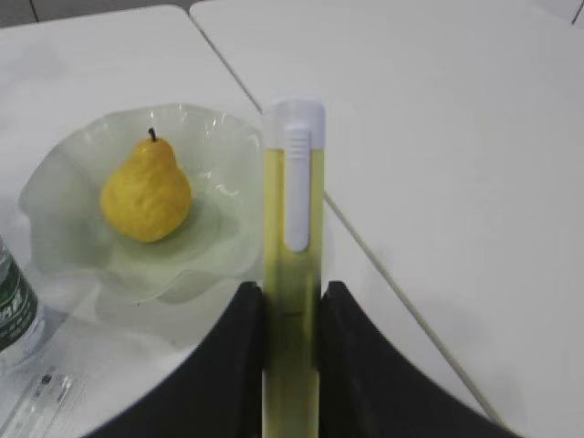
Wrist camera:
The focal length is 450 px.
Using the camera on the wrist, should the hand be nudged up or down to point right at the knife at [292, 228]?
up
